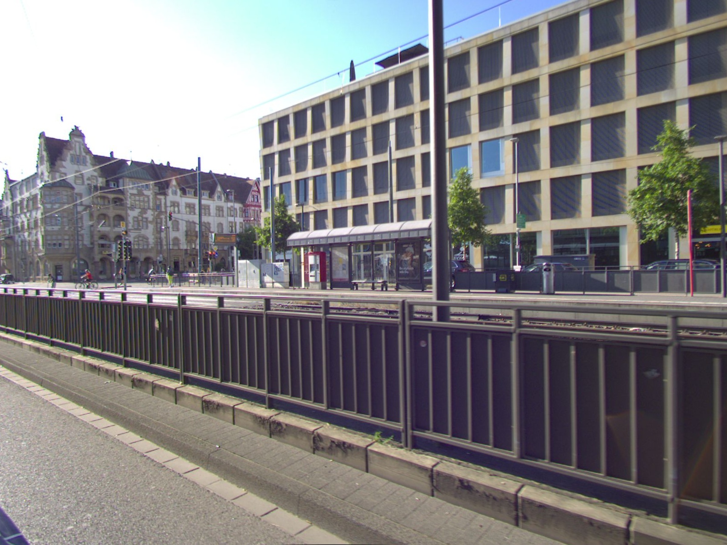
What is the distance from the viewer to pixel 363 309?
51.3ft

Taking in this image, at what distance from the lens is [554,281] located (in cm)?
1592

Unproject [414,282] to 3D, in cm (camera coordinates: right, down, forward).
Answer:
(225, 42, 2025)

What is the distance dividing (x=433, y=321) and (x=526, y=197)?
2632 centimetres

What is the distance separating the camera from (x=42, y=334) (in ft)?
24.9

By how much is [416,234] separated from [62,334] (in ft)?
43.8

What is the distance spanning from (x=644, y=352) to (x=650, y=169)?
24.2 metres

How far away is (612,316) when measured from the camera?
11.9 meters

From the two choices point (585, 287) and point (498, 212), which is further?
point (498, 212)

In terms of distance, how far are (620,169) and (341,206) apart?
2470 cm

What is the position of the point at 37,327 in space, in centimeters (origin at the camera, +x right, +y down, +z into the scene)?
(-577, 95, 769)

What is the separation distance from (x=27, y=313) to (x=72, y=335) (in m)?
2.30

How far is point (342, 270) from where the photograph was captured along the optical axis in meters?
23.0

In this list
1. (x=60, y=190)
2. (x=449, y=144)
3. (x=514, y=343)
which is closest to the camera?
(x=449, y=144)

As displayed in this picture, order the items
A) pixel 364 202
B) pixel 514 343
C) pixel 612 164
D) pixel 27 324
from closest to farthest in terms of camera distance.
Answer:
pixel 514 343 → pixel 27 324 → pixel 612 164 → pixel 364 202

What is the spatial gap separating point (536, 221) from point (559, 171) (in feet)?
12.4

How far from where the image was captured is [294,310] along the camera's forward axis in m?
15.6

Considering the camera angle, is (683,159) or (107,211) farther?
(107,211)

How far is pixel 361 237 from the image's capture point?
65.3 ft

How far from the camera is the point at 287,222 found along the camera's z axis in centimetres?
4268

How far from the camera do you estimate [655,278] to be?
592 inches

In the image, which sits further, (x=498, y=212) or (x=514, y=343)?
(x=498, y=212)

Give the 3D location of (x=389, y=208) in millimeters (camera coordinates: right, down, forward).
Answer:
(2052, -5061, 37039)
